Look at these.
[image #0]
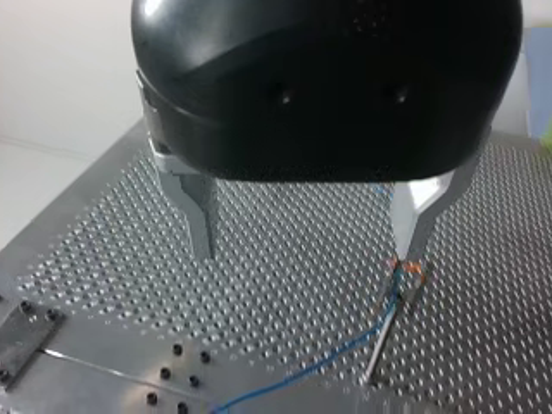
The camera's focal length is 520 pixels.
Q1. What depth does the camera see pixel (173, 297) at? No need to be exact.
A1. Approximately 0.59 metres

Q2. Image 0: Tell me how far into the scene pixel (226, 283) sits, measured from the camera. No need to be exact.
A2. Approximately 0.62 metres

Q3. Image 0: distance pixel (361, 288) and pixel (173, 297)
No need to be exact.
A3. Approximately 0.23 metres

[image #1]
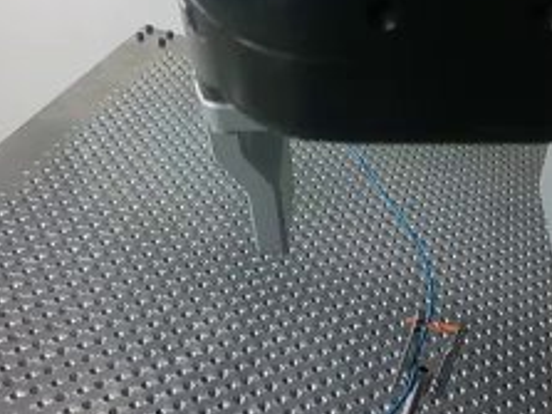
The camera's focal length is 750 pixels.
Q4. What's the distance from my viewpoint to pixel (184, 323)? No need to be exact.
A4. Approximately 0.64 metres

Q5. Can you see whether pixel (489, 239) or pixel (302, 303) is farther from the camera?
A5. Pixel (489, 239)

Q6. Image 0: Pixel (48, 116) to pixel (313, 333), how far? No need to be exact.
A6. Approximately 1.61 metres

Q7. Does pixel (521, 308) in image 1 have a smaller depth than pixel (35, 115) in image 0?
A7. Yes

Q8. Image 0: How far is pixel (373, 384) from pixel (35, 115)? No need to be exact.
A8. Approximately 1.73 metres

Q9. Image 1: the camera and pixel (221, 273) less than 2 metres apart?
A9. Yes

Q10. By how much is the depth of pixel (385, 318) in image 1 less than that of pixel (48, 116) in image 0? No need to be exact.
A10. 1.19 metres

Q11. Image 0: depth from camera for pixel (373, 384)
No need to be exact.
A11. Approximately 0.53 metres

